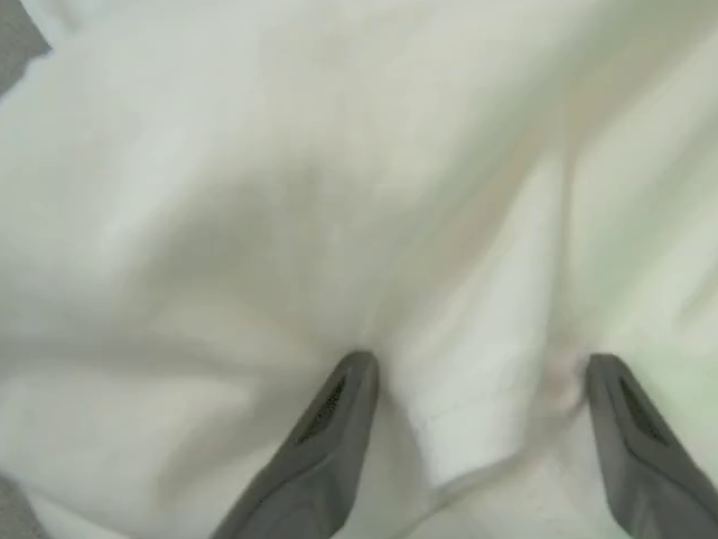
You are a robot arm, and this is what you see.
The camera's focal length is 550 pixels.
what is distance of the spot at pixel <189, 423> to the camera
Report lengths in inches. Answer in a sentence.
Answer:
The range from the camera to the spot at pixel <189, 423> is 3.7 inches.
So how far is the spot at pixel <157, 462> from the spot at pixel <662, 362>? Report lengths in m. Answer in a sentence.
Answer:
The spot at pixel <662, 362> lies at a distance from the spot at pixel <157, 462> of about 0.089 metres.
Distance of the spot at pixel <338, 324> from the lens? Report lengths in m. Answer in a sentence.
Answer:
The spot at pixel <338, 324> lies at roughly 0.100 metres from the camera.
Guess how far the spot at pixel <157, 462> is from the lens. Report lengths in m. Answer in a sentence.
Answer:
Measured from the camera, the spot at pixel <157, 462> is 0.092 metres away.
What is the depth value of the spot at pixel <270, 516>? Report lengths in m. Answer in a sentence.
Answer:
The distance from the camera to the spot at pixel <270, 516> is 0.072 metres.
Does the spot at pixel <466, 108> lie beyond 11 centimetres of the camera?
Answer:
No
